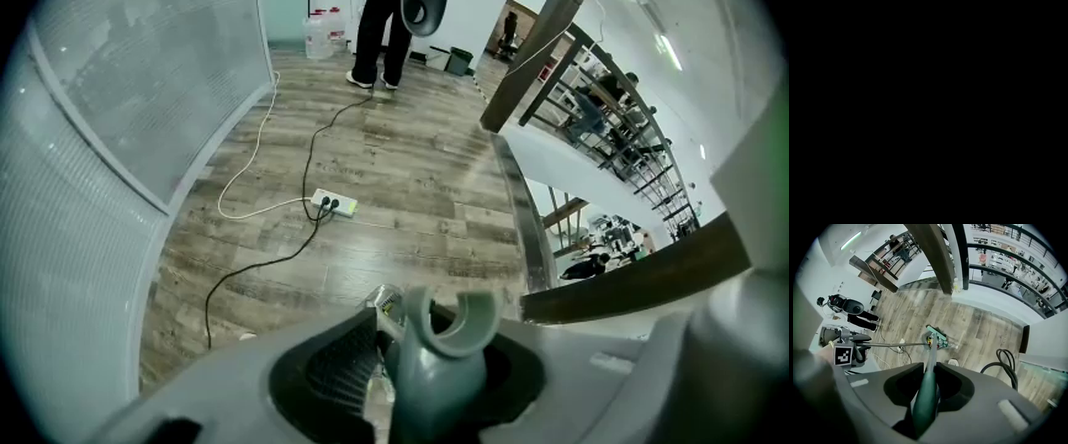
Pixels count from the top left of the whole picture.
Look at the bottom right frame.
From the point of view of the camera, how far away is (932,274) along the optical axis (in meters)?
2.313

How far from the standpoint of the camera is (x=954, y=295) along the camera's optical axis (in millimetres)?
705

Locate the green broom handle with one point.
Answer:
(925,394)

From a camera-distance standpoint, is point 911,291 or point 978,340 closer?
point 978,340

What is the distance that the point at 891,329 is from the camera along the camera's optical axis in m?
1.233

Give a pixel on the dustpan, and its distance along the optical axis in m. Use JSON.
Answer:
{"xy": [928, 340], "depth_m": 0.831}

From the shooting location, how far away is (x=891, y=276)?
2072 mm

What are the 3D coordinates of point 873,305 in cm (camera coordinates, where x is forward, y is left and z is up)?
(191.4, 220.1, 103.1)

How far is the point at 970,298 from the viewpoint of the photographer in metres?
0.618

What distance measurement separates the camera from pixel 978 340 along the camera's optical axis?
611 millimetres

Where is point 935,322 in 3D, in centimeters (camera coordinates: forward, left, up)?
(84.9, -6.5, 12.2)

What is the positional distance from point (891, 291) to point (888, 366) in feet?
6.017

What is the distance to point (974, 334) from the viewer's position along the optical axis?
2.092 ft

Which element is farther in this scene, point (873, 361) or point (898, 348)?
point (873, 361)

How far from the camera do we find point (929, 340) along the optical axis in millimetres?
827

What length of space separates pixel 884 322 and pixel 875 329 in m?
0.496

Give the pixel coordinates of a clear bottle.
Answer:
(948, 346)

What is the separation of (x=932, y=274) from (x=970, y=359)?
10.840 feet

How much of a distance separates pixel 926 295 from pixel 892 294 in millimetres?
1252

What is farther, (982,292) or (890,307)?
(890,307)
